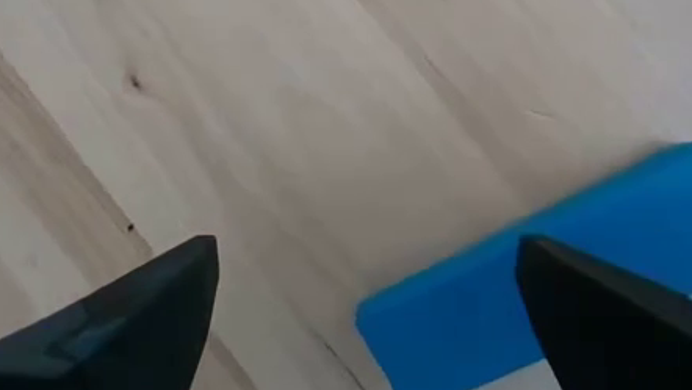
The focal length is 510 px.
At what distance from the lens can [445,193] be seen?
0.136 meters

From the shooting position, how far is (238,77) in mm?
141

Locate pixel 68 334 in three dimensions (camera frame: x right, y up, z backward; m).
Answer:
(-0.034, -0.017, -0.062)

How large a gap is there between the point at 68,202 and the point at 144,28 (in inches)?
2.35

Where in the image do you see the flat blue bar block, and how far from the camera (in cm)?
(487, 306), 12.6 cm

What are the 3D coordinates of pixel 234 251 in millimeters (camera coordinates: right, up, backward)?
(-33, -16, -149)

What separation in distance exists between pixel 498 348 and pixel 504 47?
2.94 inches

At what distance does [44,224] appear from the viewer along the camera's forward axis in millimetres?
159

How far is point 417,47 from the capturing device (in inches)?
5.20

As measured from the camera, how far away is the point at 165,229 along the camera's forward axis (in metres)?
0.152

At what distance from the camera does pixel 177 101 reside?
0.477 feet

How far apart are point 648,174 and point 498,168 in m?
0.033

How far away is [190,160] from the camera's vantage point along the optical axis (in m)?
0.147

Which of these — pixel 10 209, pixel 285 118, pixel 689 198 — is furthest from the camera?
pixel 10 209

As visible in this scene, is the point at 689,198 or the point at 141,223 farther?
the point at 141,223

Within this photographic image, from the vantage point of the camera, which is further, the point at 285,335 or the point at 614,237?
the point at 285,335

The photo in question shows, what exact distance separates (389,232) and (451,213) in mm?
18

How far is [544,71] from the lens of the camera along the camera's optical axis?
0.128 m
